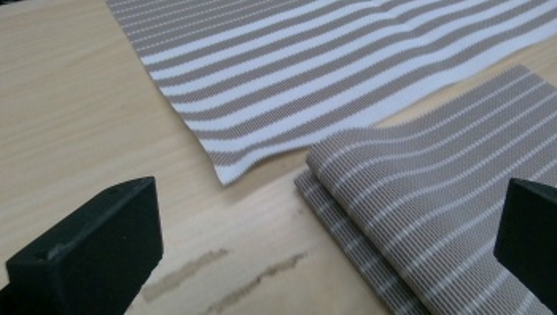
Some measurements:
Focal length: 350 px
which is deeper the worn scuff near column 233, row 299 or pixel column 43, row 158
pixel column 43, row 158

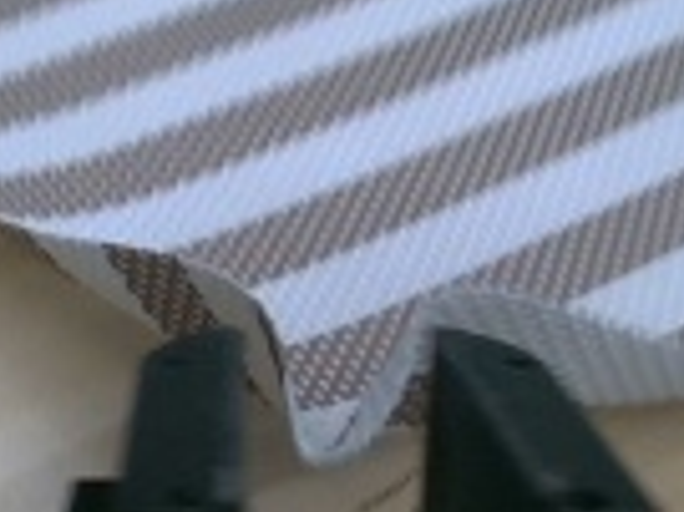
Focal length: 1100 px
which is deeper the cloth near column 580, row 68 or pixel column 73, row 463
cloth near column 580, row 68

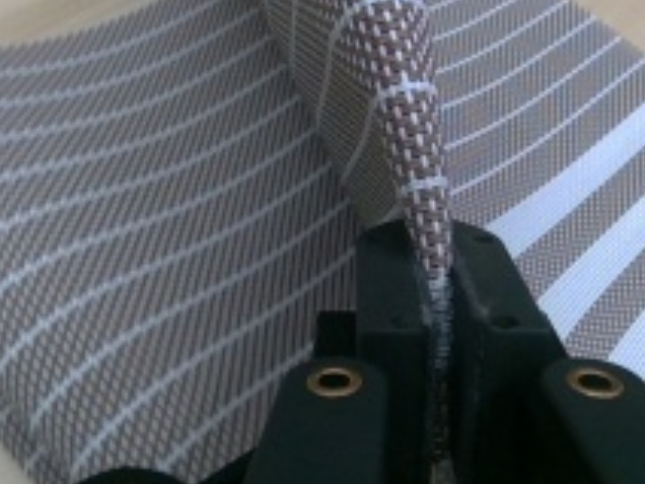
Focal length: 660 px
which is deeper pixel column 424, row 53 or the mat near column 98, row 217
mat near column 98, row 217

